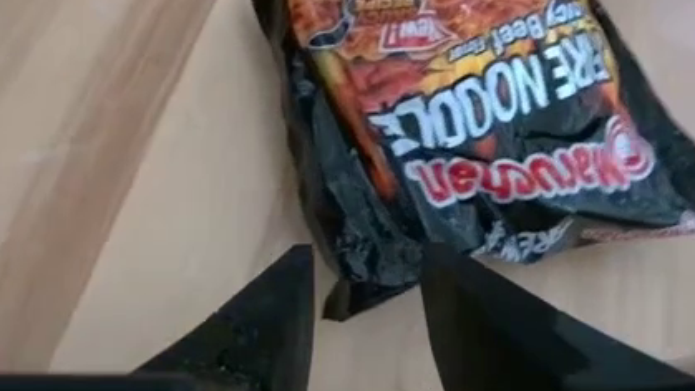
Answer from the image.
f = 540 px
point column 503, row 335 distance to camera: 7 cm.
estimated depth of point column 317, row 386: 15 cm.
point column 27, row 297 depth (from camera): 14 cm.
